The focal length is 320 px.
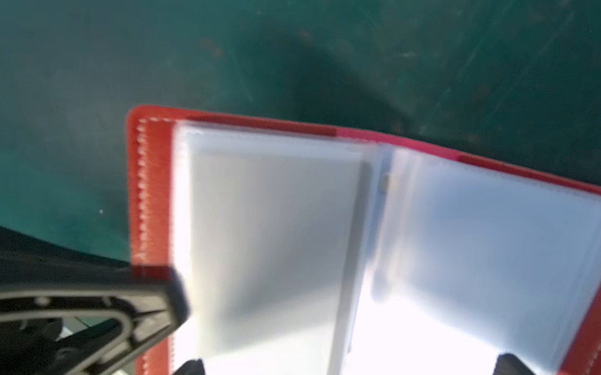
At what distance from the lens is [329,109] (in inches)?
4.75

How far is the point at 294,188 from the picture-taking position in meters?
0.100

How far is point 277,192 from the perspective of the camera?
0.327 feet

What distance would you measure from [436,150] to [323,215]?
0.043 m

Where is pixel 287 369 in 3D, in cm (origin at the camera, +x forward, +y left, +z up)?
(11.6, 0.4, -6.3)

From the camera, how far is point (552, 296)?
88 millimetres

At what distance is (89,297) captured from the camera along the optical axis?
10.2 centimetres

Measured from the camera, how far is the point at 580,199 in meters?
0.082

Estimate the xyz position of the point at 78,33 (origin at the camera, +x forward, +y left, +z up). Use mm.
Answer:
(181, 112, 73)

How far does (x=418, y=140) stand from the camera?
0.351ft

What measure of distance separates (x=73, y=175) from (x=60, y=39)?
71mm

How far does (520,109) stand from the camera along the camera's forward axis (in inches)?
3.58

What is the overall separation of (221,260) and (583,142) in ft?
0.372

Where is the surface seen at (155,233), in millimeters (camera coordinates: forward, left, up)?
(104, 44, -14)

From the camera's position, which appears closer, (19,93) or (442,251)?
(442,251)

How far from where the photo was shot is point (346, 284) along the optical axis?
0.113 m

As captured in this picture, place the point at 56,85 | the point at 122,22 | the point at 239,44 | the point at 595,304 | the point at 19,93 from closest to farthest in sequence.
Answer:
1. the point at 595,304
2. the point at 239,44
3. the point at 122,22
4. the point at 56,85
5. the point at 19,93

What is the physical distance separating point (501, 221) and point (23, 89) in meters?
0.268

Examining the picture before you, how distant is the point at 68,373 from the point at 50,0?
0.581ft

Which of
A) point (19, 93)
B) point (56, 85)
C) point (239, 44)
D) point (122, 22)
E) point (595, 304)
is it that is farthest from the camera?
point (19, 93)

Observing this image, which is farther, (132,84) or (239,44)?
(132,84)

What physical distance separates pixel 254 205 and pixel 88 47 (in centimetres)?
14.2

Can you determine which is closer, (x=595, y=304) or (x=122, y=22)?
(x=595, y=304)
